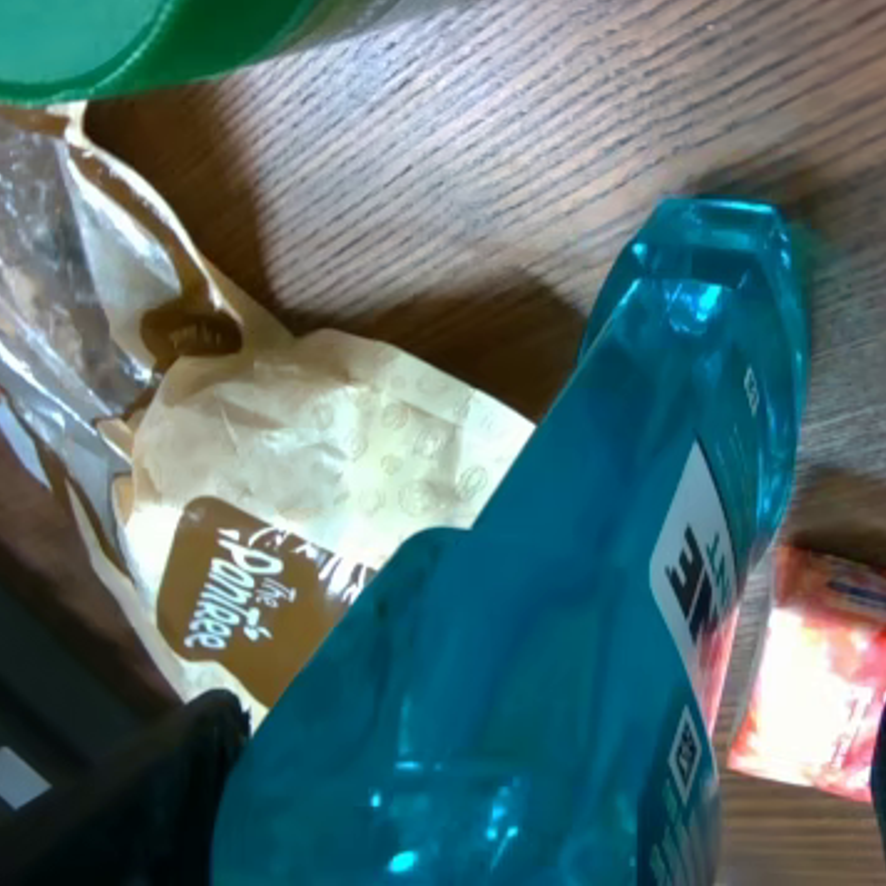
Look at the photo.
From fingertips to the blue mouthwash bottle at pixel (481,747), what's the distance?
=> approx. 34 mm
